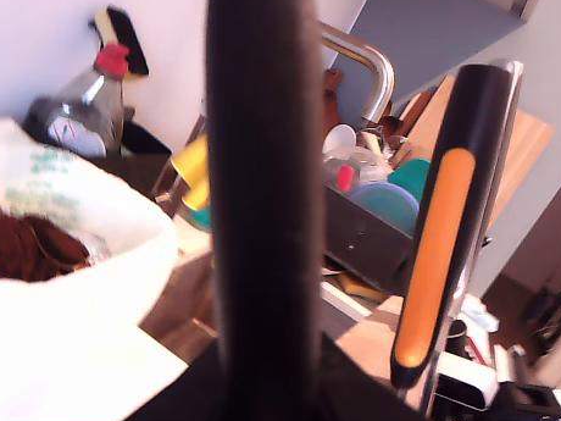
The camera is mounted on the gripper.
The camera is separated from the surface at (x=493, y=416) by 454 mm.
The estimated depth of the dark bar at pixel (x=262, y=175) from the camera is 75 mm.
The z-distance from the camera to the surface at (x=228, y=383) is 87 mm.
Relative to the camera, the surface at (x=500, y=255) sits at a depth of 1672 mm.
In camera coordinates, the surface at (x=293, y=107) has a depth of 74 mm.
